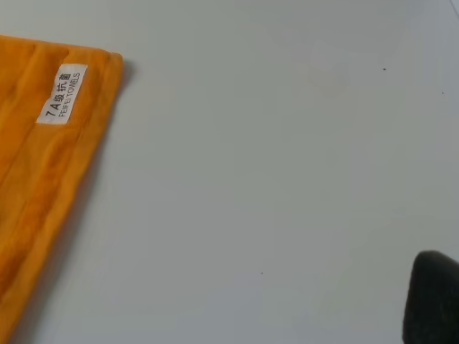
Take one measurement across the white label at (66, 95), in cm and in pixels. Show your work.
True size ~ 2.4 cm
Edges: (52, 90), (75, 99)
Size in the image = sqrt((75 - 52)**2 + (99 - 90)**2) = 25 px
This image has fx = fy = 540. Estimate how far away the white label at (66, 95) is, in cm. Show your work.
Distance = focal length * true size / size in the image = 540 * 2.4 / 25 = 51.8 cm
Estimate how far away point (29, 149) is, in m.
0.46
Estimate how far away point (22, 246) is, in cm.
39.1
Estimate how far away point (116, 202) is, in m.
0.43
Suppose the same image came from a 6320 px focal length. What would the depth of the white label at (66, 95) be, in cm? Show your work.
Distance = focal length * true size / size in the image = 6320 * 2.4 / 25 = 606.7 cm
